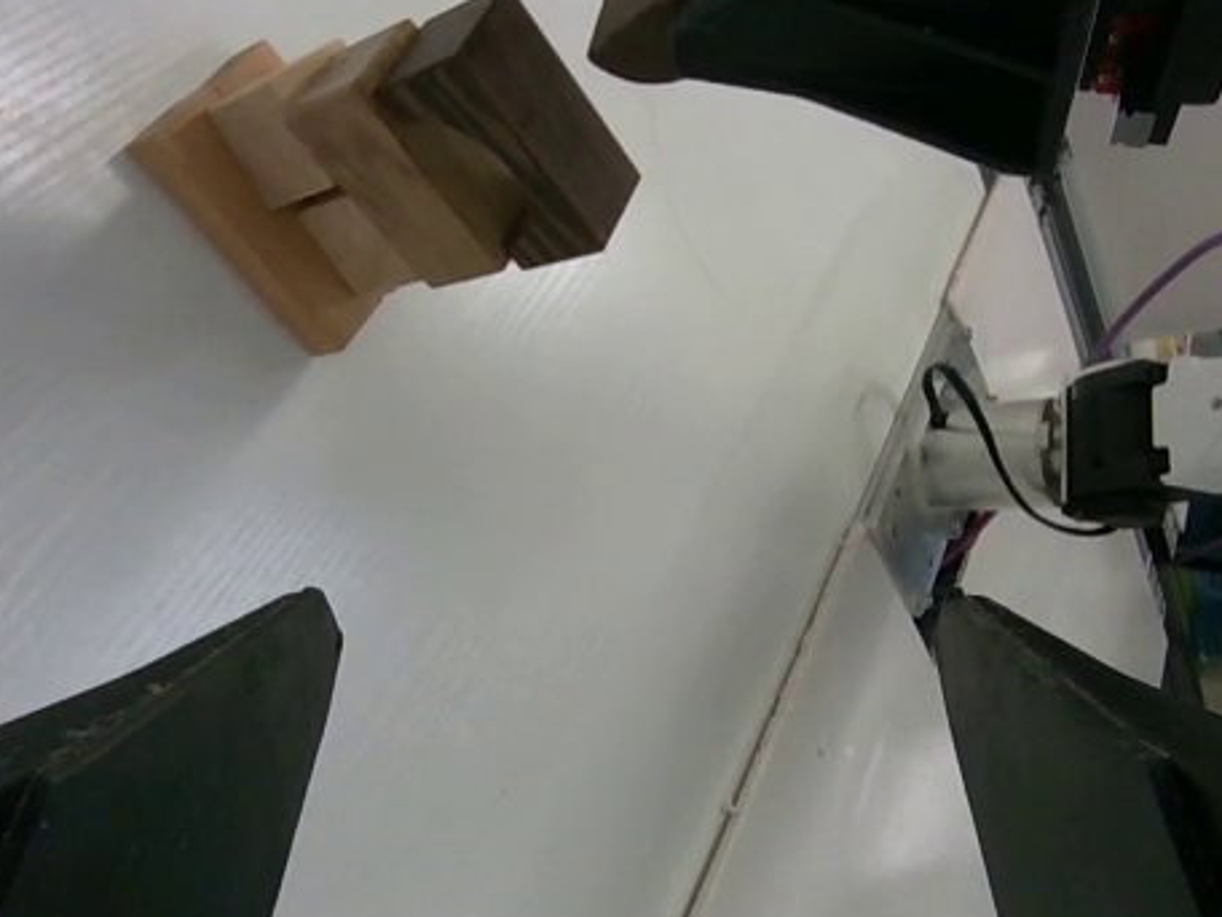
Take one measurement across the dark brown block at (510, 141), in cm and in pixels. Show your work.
True size ~ 6.5 cm
Opposite edges: (428, 26), (590, 253)
Size in pixels = sqrt((590 - 428)**2 + (253 - 26)**2) = 279 px
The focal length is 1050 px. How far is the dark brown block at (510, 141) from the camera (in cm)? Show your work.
Distance = focal length * true size / size in pixels = 1050 * 6.5 / 279 = 24.5 cm
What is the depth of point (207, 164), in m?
0.276
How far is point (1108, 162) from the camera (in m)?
0.884
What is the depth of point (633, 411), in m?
0.433
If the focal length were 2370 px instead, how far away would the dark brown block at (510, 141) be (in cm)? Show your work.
Distance = focal length * true size / size in pixels = 2370 * 6.5 / 279 = 55.2 cm
